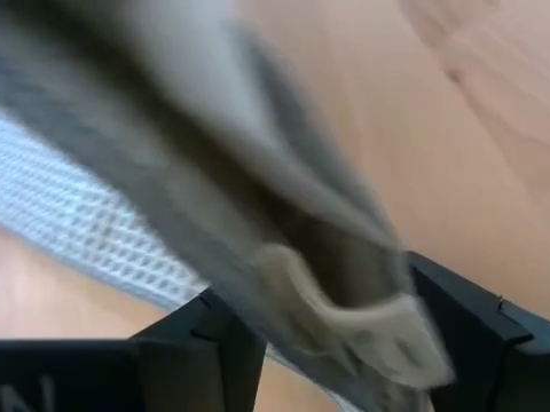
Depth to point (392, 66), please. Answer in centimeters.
13.6 cm

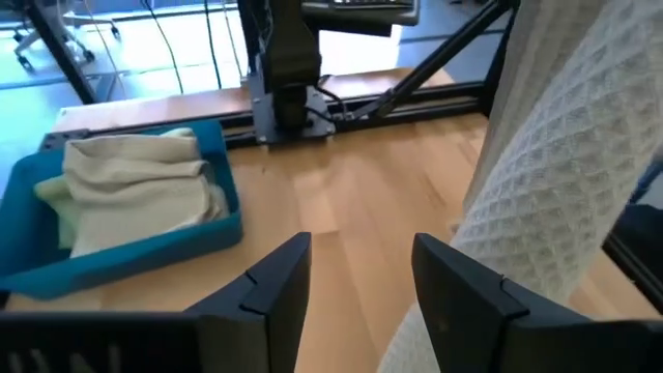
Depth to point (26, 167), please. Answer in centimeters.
42.2 cm

